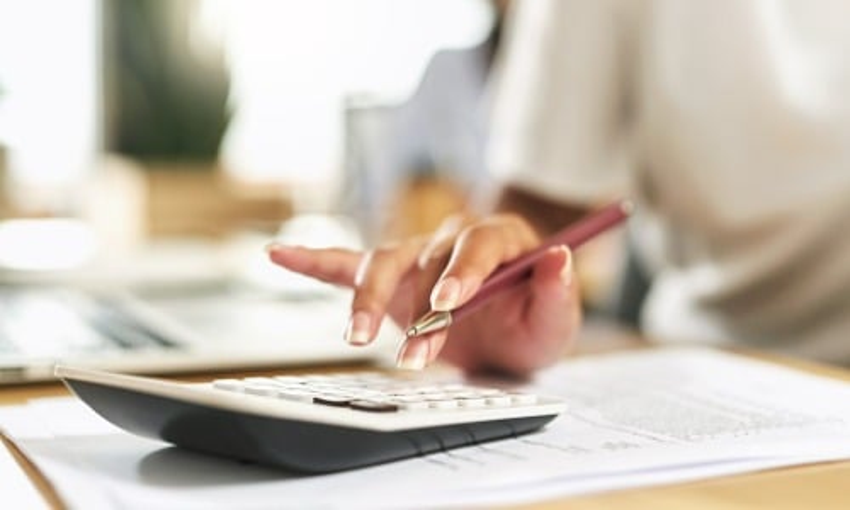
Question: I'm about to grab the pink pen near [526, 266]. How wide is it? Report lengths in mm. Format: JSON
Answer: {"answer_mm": 9}

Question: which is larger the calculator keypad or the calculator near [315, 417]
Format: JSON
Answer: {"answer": "calculator"}

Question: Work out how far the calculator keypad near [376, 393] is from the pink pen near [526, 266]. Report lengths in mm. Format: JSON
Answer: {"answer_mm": 130}

